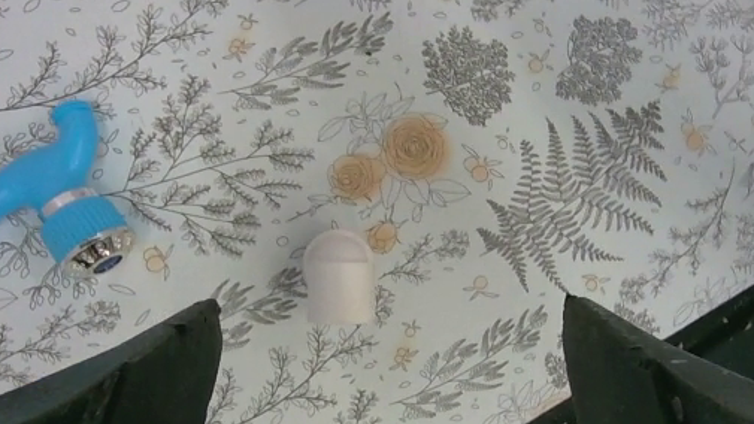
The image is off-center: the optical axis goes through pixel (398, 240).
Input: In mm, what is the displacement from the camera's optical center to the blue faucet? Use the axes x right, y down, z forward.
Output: (-149, -3, 276)
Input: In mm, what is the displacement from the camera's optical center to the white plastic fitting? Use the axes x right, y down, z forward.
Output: (-30, 8, 289)
